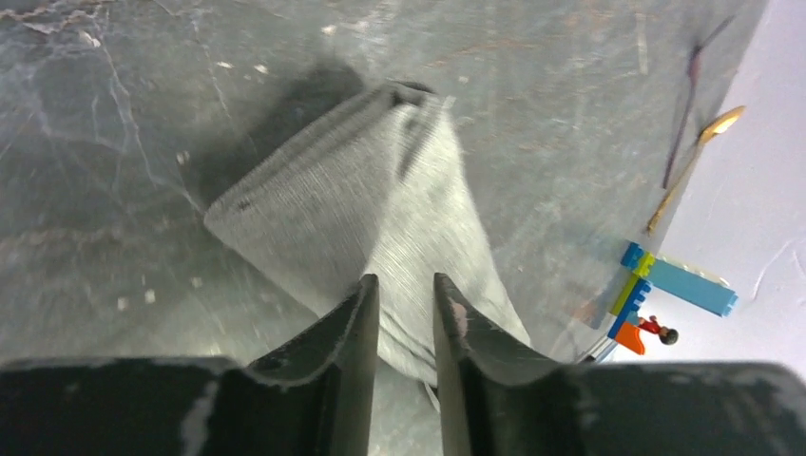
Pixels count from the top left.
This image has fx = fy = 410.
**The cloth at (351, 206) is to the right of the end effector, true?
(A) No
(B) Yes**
A

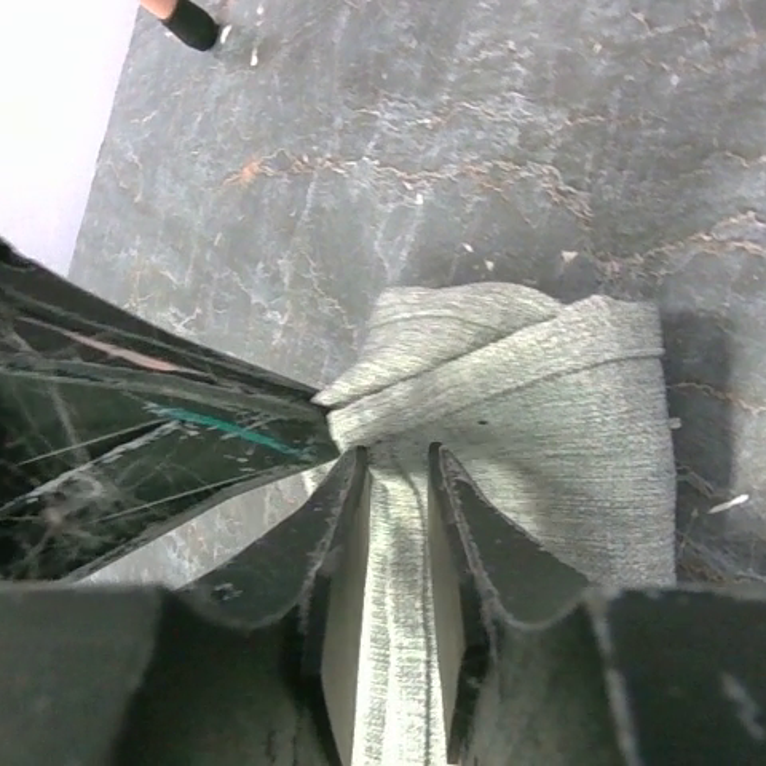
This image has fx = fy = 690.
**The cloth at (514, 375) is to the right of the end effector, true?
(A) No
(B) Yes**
B

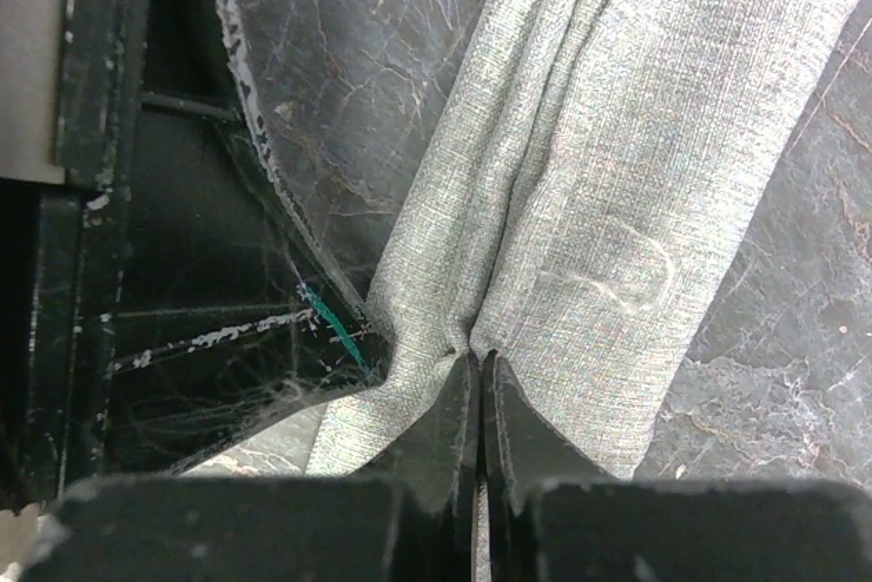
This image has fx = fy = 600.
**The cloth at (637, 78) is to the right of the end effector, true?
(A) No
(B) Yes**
B

